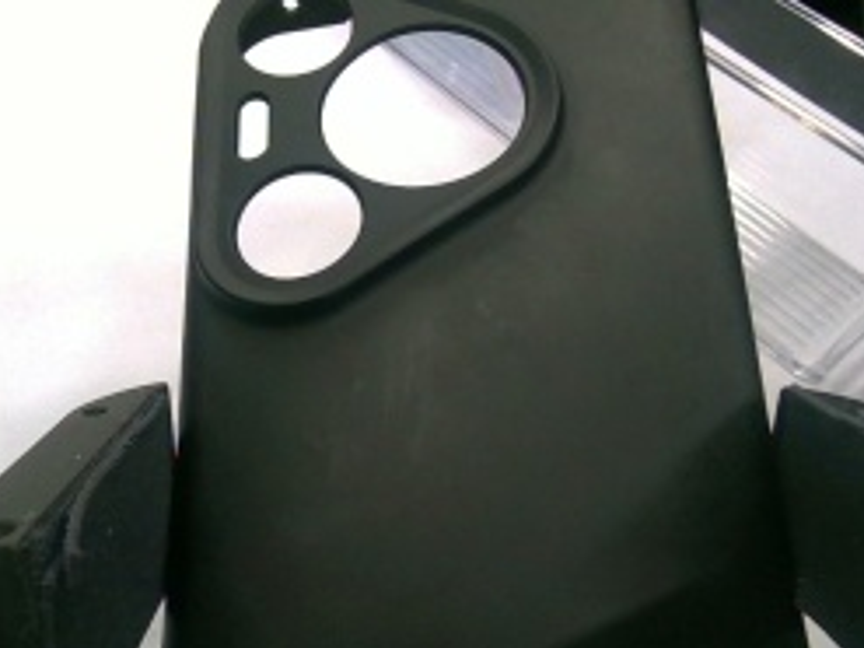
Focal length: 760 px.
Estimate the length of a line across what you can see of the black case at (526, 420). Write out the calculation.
True size ≈ 7.3 cm
Edge pixels: (183, 420), (764, 420)
Size in the image = 764 - 183 = 581 px
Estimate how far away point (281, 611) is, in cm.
9.0
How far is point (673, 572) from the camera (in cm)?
8.7
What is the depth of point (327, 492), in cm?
9.3
